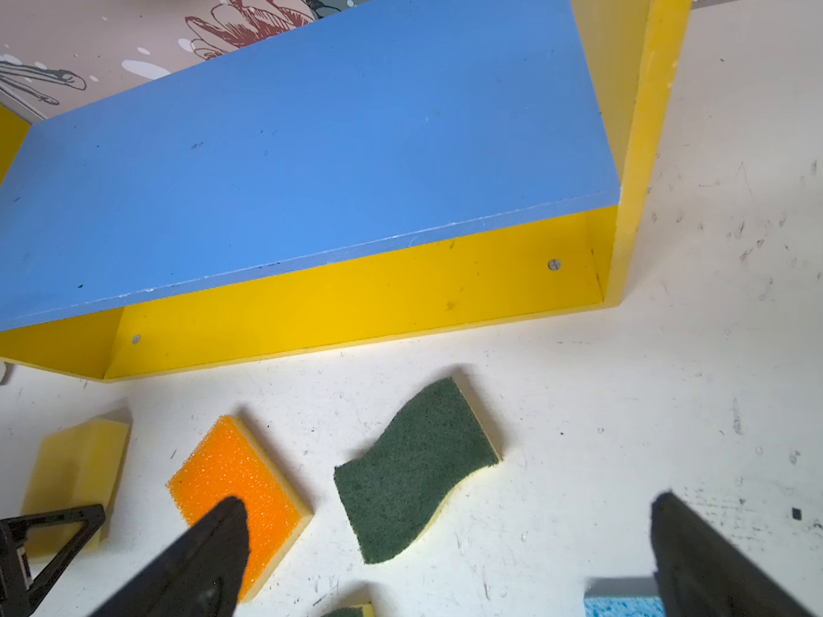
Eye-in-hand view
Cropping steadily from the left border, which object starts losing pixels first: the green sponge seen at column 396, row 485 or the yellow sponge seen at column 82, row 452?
the yellow sponge
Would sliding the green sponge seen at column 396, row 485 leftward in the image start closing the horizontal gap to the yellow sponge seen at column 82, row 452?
yes
